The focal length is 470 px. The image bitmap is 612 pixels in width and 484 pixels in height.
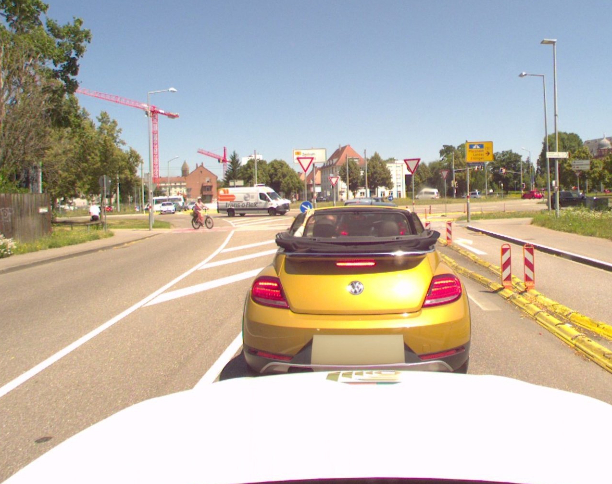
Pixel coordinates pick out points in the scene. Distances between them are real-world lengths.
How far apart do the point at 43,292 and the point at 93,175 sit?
31212 millimetres

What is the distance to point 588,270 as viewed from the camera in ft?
28.7

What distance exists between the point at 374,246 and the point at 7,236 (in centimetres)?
1723

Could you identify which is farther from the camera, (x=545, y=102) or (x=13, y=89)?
(x=545, y=102)

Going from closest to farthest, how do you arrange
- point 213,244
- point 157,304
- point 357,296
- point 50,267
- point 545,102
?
point 357,296, point 157,304, point 50,267, point 213,244, point 545,102

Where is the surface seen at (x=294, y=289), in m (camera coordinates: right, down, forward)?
(-0.05, 0.33, 3.53)

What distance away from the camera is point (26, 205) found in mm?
18290

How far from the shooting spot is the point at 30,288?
10.1 m

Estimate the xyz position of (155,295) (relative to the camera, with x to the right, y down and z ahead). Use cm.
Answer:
(-246, 84, 831)

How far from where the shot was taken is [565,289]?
715cm

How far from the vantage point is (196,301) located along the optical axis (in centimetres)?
742

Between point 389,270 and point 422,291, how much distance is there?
29cm

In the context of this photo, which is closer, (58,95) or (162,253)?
(162,253)

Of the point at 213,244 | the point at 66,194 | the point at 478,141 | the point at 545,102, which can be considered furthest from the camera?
the point at 66,194

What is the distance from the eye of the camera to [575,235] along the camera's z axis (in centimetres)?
1405

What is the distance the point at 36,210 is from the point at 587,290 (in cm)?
1888

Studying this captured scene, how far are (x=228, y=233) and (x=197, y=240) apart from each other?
306 cm

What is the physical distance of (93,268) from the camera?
1266cm

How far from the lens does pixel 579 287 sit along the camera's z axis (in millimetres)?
7157

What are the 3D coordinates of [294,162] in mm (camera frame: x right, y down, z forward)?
(-417, -4326, 25409)

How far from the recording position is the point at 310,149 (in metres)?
25.4

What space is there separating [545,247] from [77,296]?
430 inches

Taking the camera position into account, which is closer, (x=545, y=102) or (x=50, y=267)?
(x=50, y=267)
